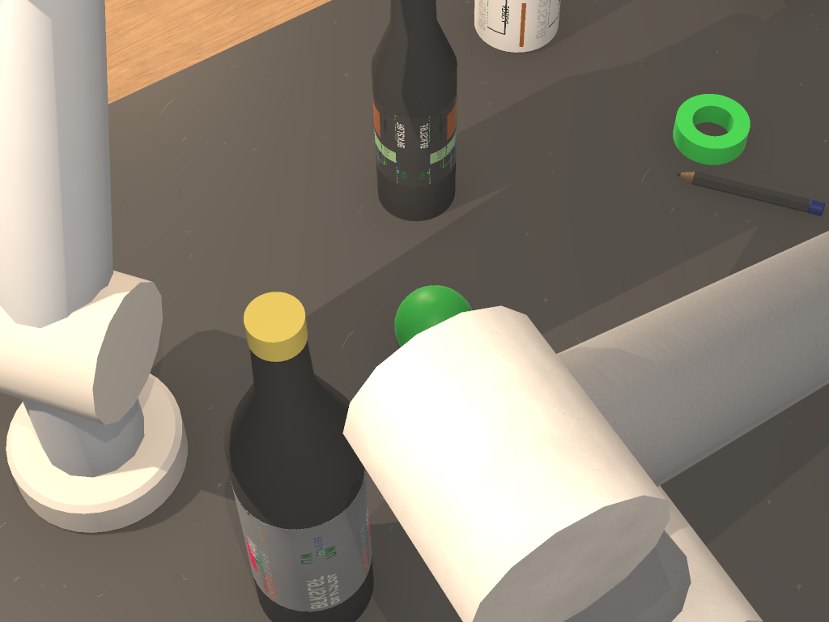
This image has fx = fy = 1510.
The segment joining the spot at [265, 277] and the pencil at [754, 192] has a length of 37.7 cm.
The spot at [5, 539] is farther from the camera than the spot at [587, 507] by 42.0 cm.
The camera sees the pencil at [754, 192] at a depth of 115.0 cm.
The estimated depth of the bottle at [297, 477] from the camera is 79.9 cm.
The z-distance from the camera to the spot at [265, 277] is 112.2 cm.
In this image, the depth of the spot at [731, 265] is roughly 112.3 cm.
